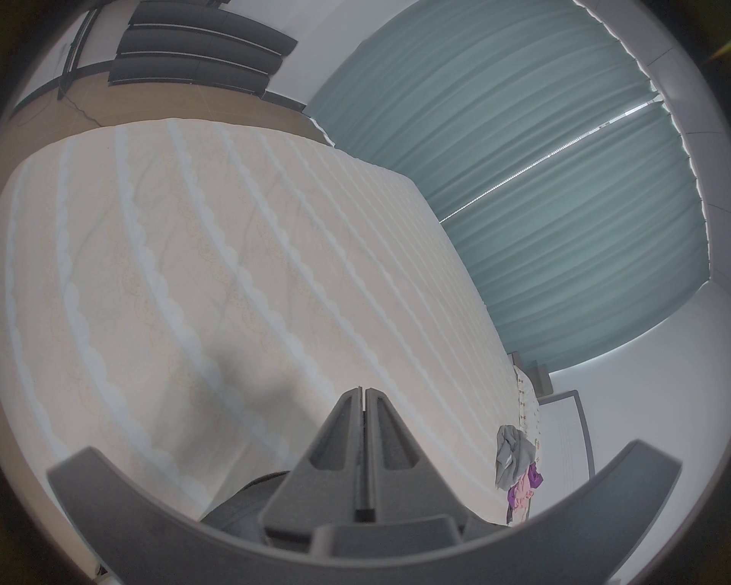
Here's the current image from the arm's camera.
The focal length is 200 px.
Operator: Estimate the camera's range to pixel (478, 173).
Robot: Approx. 112.6 cm.
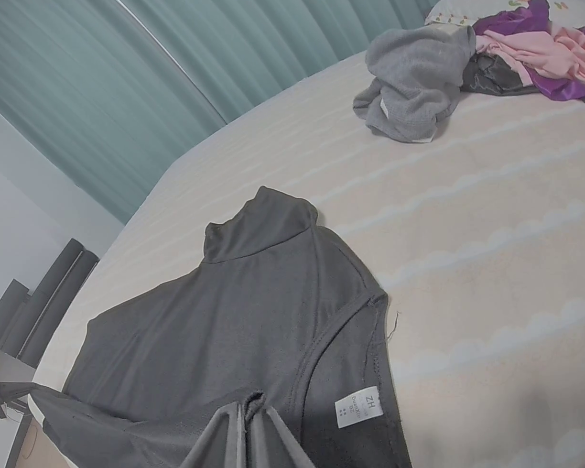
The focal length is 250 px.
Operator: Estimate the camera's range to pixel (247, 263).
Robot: Approx. 29.5 cm.
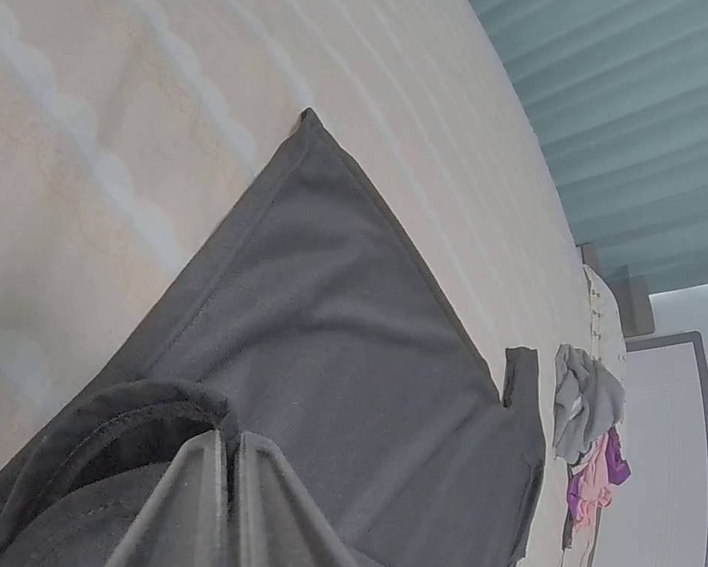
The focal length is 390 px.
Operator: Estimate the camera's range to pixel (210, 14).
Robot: Approx. 19.4 cm.
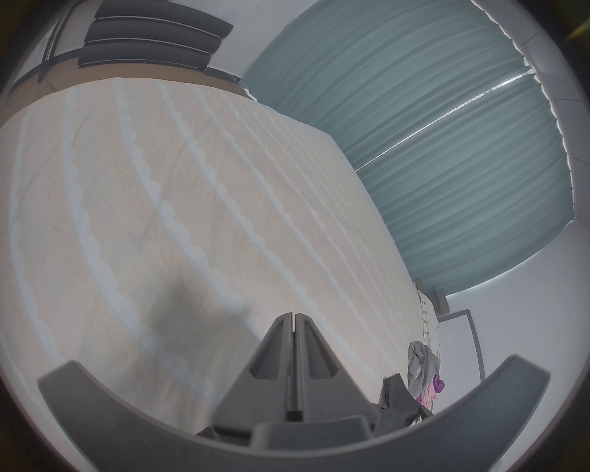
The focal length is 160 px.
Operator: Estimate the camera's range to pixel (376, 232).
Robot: Approx. 71.9 cm.
